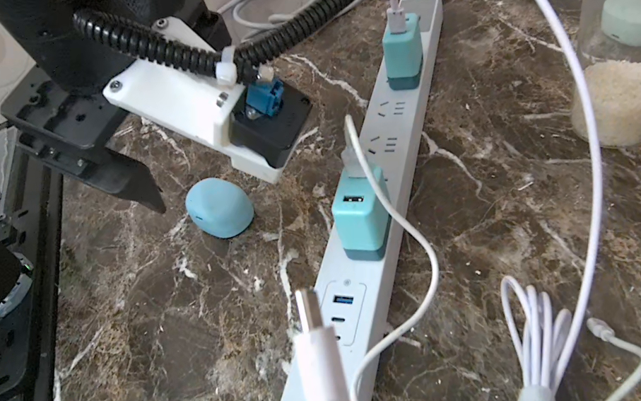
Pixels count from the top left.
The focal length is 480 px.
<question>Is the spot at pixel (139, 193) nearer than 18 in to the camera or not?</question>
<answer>yes</answer>
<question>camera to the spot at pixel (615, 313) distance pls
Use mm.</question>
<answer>267 mm</answer>
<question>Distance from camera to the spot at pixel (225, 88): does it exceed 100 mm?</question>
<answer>yes</answer>
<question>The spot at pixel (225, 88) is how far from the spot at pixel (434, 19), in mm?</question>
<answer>312 mm</answer>
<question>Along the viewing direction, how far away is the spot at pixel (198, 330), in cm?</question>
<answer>34.8 cm</answer>
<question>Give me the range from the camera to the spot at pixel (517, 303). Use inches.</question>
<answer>11.4 in</answer>
